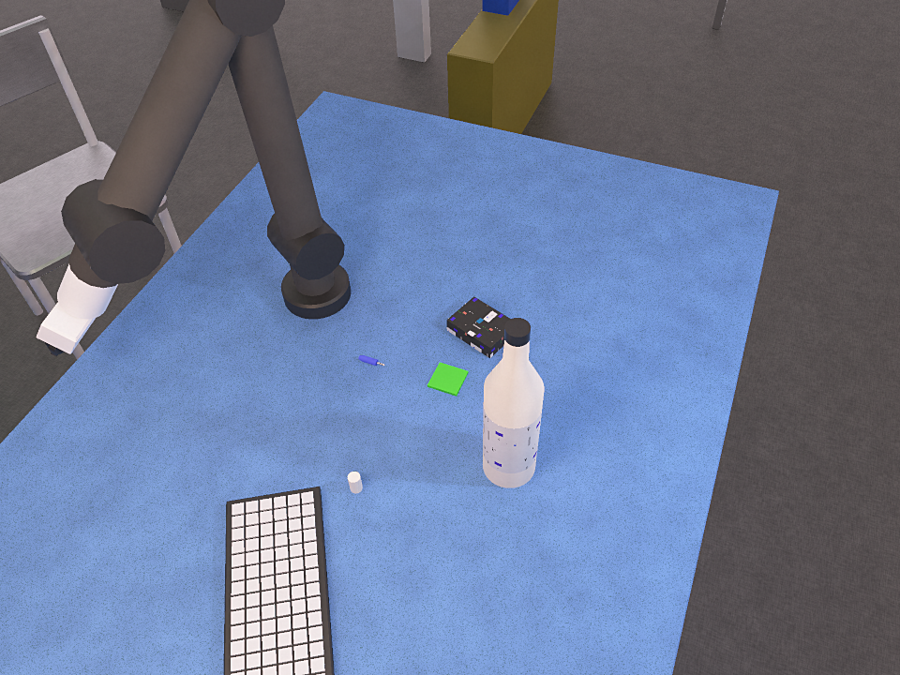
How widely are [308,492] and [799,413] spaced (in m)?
1.633

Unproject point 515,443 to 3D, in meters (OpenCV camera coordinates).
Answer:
(0.085, 0.138, 1.012)

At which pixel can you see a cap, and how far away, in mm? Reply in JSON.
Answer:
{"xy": [354, 482], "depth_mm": 1076}

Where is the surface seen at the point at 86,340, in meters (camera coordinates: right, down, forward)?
(-1.142, 0.010, 2.449)

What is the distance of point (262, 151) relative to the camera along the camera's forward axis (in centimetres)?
107.9

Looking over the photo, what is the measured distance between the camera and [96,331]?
2.474 metres

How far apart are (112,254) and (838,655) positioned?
68.95 inches

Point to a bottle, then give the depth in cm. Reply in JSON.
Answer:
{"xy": [512, 412], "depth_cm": 95.7}

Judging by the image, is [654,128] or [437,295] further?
[654,128]

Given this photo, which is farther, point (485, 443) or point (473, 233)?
point (473, 233)

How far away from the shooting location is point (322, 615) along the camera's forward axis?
973 mm

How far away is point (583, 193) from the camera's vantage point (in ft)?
4.961

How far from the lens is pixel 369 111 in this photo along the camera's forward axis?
5.616 feet

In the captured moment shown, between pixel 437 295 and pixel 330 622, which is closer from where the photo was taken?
pixel 330 622

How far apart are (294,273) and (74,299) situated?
1.212 feet

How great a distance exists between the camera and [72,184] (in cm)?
222.4

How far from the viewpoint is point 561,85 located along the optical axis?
3.321 m

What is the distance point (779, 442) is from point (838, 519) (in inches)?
9.78

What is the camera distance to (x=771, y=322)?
7.978ft
